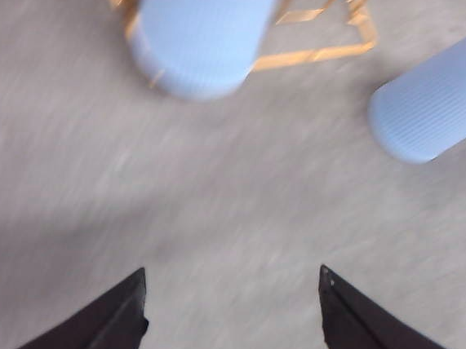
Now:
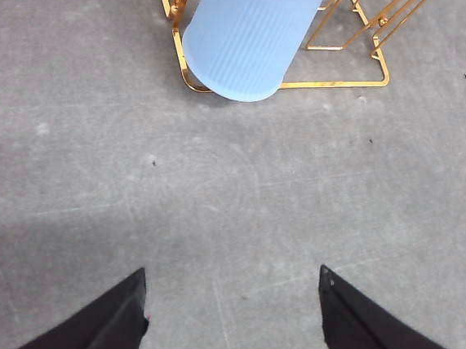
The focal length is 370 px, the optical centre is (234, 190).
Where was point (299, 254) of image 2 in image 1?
[291, 245]
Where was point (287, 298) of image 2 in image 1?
[282, 293]
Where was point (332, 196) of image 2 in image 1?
[321, 179]
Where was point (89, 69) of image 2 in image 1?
[40, 71]
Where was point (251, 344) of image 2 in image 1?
[248, 347]
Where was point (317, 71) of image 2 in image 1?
[293, 43]
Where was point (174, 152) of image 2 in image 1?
[145, 151]
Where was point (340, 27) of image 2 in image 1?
out of view
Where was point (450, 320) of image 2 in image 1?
[456, 295]
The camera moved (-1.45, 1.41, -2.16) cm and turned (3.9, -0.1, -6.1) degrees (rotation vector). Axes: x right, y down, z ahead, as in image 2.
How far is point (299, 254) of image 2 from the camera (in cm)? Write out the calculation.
Same point in image 1: (291, 245)
Lens distortion: small
Corrected for the turn = (291, 245) rotated by (-3.9, 0.1, 6.1) degrees = (285, 277)
Shift in y = 277 - 254 = 23 px
Pixels from centre = 277 - 190 = 87 px
Depth = (focal length * move down - pixels from centre * move ahead) / shift = (370 * 1.41 - 87 * (-2.16)) / 23 = (521.7 - (-187.92)) / 23 = 709.62 / 23 = 30.9 cm
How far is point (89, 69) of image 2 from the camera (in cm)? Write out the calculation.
Same point in image 1: (40, 71)
Lens distortion: small
Corrected for the turn = (40, 71) rotated by (-3.9, 0.1, 6.1) degrees = (57, 79)
Shift in x = 57 - 89 = -32 px
Pixels from centre = 57 - 234 = -177 px
Depth = (focal length * move right - pixels from centre * move ahead) / shift = (370 * (-1.45) - (-177) * (-2.16)) / (-32) = (-536.5 - 382.32) / (-32) = -918.82 / (-32) = 28.7 cm
